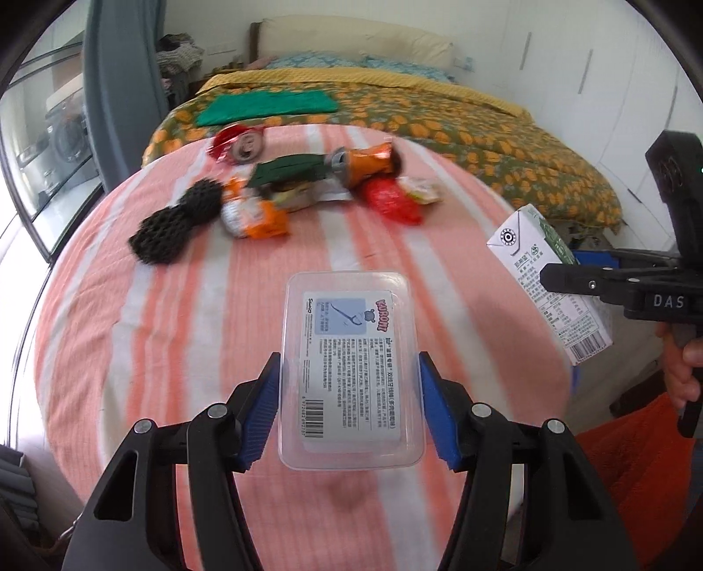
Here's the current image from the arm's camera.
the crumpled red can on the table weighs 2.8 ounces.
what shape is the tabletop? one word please round
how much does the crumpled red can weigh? 2.8 ounces
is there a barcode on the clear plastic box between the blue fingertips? yes, there is
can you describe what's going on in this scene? a gripper with blue-tipped fingers is lined up with a clear plastic box that has a printed label, over a table with a pink and white striped cover. crumpled cans, wrappers and a bumpy black object sit toward the far side, while another gripper at the right holds a drink carton. behind the table is a bed with a patterned cover, next to white cupboards.
Can you tell how far the orange-flowered cover at (440, 119) is from the camera? Measure in cm. 62 cm.
